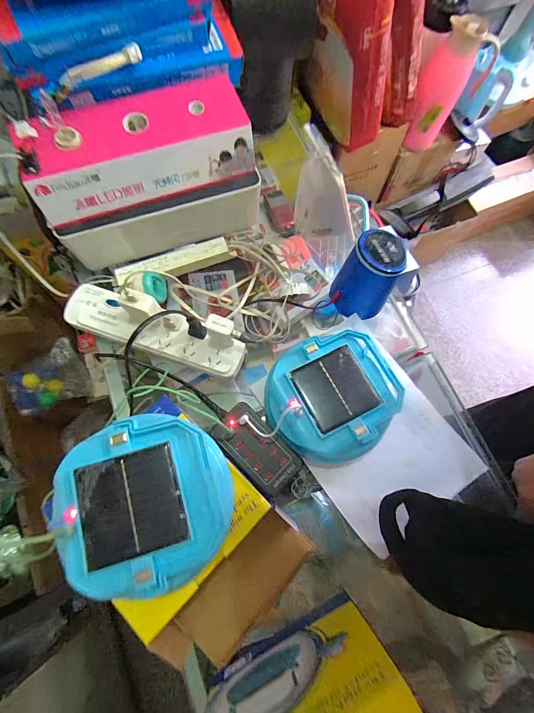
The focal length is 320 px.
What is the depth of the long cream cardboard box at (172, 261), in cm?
53.2
